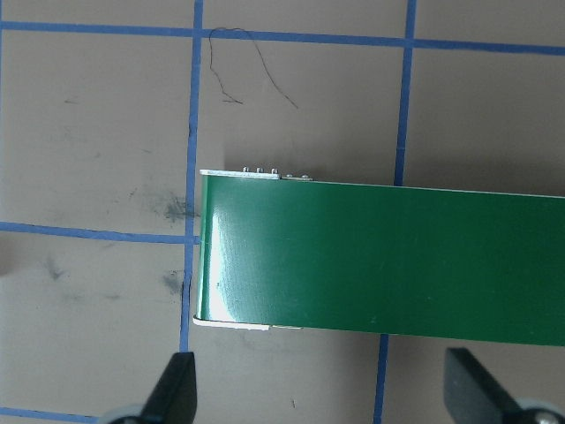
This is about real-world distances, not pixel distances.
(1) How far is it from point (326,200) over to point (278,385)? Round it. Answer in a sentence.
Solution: Going straight from point (326,200) to point (278,385) covers 24 cm.
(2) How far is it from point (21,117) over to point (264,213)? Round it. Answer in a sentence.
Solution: Going straight from point (21,117) to point (264,213) covers 32 cm.
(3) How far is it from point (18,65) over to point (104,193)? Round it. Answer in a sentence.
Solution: Going straight from point (18,65) to point (104,193) covers 18 cm.
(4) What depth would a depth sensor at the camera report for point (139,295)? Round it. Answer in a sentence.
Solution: From the look of it, point (139,295) is 50 cm from the camera.
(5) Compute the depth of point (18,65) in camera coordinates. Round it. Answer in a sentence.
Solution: Point (18,65) appears at a camera distance of 48 cm.
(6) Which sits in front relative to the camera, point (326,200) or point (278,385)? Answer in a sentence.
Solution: Checking point (326,200) against point (278,385), the one with less depth is point (326,200).
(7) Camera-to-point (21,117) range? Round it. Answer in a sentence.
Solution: From where the picture was taken, point (21,117) is about 49 cm away.
